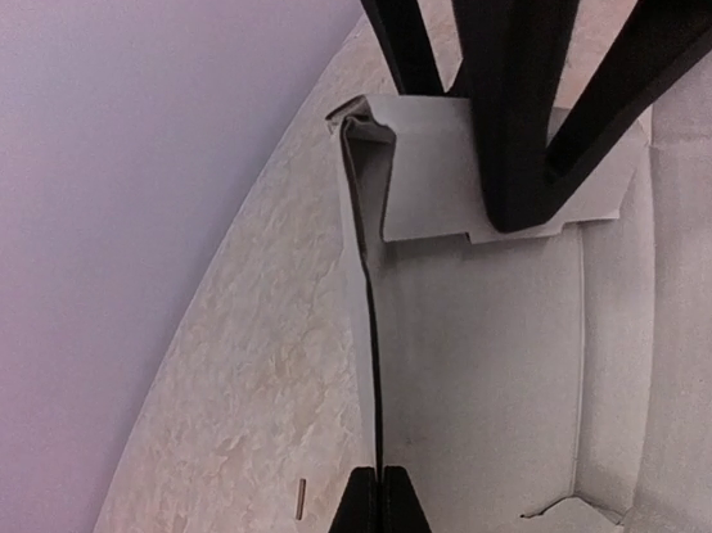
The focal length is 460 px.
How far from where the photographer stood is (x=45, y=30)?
35.2 cm

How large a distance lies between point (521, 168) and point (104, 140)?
1.587 ft

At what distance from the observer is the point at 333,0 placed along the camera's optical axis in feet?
1.753

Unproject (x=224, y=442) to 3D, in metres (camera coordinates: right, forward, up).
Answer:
(-0.119, 0.376, -0.158)

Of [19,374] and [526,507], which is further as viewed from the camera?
[19,374]

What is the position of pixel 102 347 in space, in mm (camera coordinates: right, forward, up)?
(-311, 492, -100)

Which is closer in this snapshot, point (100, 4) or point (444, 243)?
point (444, 243)

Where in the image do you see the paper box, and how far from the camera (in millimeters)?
(473, 361), 112 millimeters

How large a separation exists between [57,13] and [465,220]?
1.626ft

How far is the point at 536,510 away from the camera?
125mm

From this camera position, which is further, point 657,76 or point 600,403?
point 600,403

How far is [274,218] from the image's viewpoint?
0.466 meters

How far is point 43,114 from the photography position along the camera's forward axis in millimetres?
381

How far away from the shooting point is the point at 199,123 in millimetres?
491

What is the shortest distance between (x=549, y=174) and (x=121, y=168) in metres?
0.485

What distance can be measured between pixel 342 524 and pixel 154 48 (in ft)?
1.674

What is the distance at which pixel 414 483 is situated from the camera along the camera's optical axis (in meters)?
0.111

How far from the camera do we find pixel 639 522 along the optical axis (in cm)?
10.7
